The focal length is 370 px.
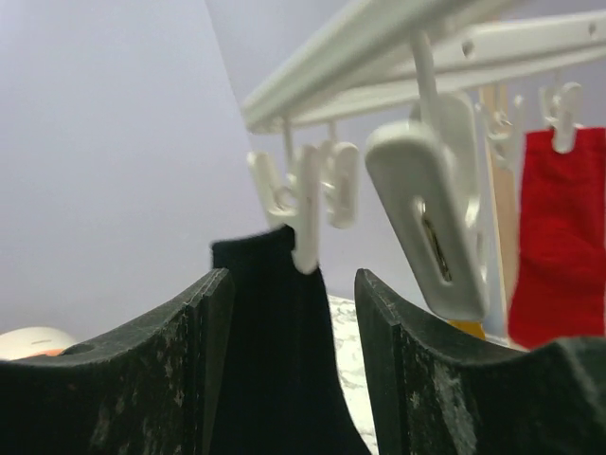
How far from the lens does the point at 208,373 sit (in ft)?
0.362

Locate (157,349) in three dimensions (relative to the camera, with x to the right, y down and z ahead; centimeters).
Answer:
(-3.0, 2.4, 7.5)

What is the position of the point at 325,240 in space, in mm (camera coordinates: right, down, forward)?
(46, 24, 889)

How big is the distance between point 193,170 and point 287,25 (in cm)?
36.1

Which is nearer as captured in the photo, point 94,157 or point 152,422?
point 152,422

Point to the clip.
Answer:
(308, 204)

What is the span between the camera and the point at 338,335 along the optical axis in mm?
770

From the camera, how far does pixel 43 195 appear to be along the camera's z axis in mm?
650

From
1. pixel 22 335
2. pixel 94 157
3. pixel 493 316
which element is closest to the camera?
pixel 22 335

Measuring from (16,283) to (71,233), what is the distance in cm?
11.8

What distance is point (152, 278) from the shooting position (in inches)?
30.92

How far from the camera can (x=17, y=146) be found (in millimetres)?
623

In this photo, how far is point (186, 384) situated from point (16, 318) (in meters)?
0.726

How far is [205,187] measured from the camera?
856 millimetres

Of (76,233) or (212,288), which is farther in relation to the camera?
(76,233)

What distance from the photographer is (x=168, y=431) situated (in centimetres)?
7.9

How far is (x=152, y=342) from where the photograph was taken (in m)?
0.077

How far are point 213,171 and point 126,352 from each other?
32.83 inches
